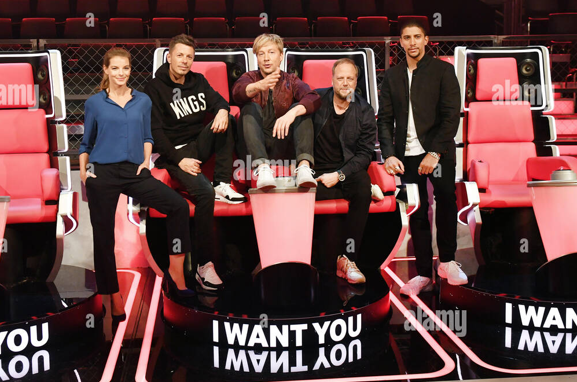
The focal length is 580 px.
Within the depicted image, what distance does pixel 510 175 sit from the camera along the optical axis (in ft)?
12.3

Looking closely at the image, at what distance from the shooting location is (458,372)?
89.4 inches

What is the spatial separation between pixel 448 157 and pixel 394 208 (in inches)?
15.5

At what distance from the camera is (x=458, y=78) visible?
11.8ft

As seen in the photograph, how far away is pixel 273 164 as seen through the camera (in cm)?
302

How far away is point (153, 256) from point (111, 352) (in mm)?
682

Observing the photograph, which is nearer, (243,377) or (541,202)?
(243,377)

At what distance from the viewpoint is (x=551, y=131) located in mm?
3796

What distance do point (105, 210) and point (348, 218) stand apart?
120 centimetres

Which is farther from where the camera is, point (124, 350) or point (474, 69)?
point (474, 69)

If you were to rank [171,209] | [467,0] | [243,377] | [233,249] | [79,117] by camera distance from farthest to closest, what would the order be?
[467,0]
[79,117]
[233,249]
[171,209]
[243,377]

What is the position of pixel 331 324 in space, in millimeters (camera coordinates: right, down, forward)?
(182, 572, 2499)

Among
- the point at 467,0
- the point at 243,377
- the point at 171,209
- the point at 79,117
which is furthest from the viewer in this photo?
the point at 467,0

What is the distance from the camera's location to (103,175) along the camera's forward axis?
269 centimetres

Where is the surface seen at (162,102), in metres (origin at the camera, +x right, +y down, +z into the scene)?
(-0.65, -0.46, 2.99)

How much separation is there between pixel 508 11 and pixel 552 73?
8.14 feet

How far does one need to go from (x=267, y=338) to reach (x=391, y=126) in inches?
56.3

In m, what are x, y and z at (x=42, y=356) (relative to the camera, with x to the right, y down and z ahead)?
(-1.03, 0.70, 2.41)

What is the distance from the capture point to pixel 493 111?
3772 millimetres

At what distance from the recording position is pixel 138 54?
6148 mm

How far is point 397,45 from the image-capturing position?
607 centimetres

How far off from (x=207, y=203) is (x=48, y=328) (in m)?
0.90
